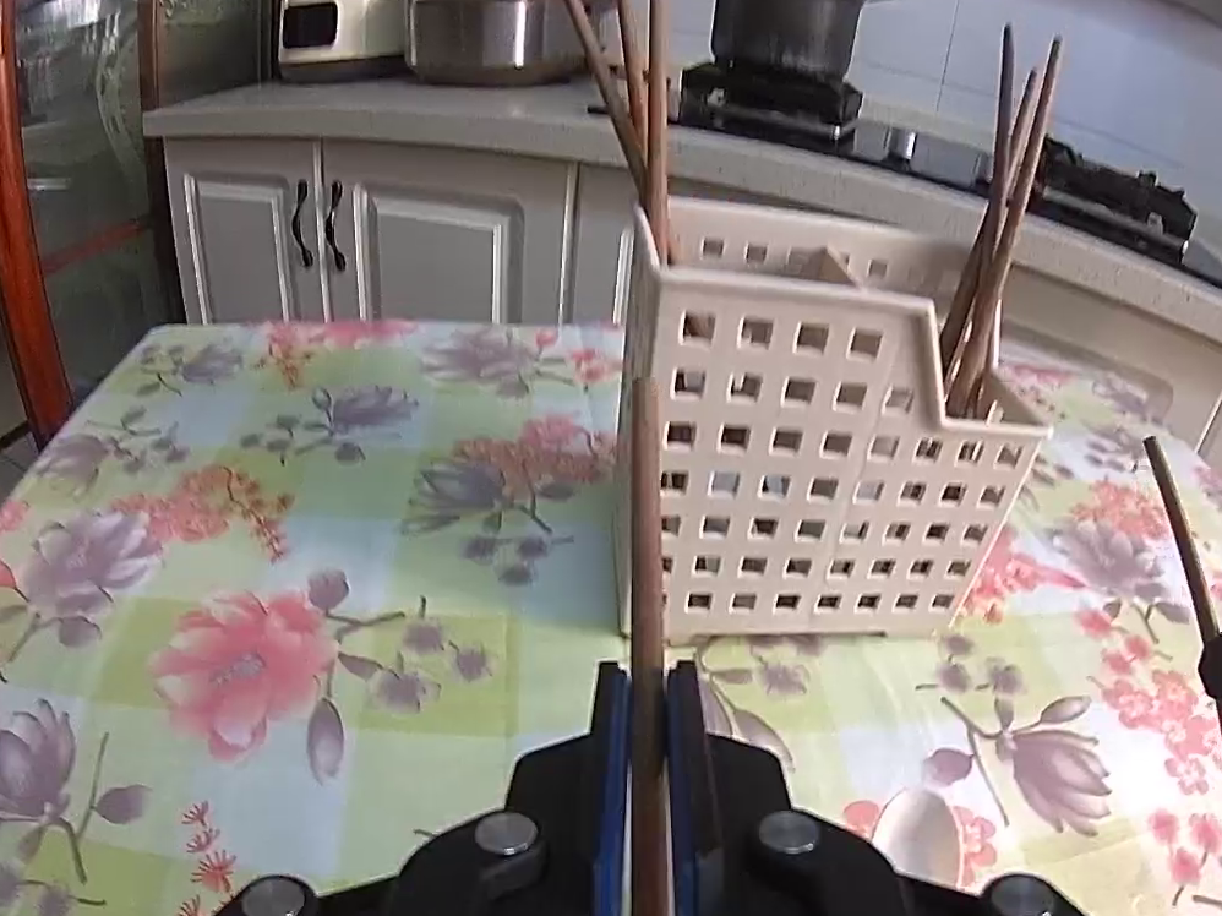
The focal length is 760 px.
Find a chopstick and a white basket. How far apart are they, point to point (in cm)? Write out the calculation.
Chopstick: pixel (974, 361), depth ~ 26.7 cm
White basket: pixel (824, 495), depth ~ 25.2 cm
Difference in the image plane ~ 8.3 cm
Depth difference = 26.7 - 25.2 = 1.5 cm
Straight-line distance = sqrt(difference in the image plane**2 + depth difference**2) = sqrt(8.3**2 + 1.5**2) = 8.4 cm
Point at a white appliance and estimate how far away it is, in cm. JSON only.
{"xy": [342, 20], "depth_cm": 94.6}
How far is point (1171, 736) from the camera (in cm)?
26.6
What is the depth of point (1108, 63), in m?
0.900
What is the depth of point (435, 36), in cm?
91.1
